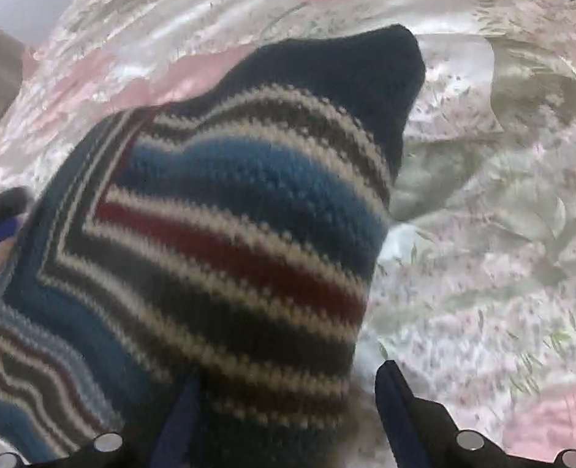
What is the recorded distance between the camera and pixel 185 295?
0.132 metres

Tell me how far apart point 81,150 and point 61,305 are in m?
0.119

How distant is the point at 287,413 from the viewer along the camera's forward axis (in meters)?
0.125

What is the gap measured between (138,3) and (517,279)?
0.561 m

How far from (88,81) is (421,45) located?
39.6 cm

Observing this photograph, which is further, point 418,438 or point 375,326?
point 375,326

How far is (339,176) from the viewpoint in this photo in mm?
134

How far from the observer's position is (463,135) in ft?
0.620

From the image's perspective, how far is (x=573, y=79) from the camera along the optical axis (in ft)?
0.550

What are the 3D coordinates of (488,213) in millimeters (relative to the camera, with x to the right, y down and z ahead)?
(101, -12, 173)

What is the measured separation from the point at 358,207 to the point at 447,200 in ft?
0.237

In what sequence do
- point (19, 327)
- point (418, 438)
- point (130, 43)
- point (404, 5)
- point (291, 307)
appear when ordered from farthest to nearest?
point (130, 43), point (404, 5), point (19, 327), point (291, 307), point (418, 438)

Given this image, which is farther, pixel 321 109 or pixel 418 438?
pixel 321 109

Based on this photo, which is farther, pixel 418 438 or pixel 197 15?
pixel 197 15

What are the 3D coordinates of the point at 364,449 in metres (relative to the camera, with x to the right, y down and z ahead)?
(0.038, 0.105, 0.161)

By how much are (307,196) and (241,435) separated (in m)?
0.088

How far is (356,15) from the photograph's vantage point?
252mm

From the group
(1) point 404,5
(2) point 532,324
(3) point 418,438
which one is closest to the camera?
(3) point 418,438

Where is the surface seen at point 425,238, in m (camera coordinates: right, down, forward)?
(0.071, 0.001, 0.187)

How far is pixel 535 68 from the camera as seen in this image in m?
0.181

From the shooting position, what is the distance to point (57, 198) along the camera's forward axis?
0.778 ft

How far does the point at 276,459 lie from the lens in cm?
12.2

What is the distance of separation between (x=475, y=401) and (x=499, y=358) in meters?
0.024
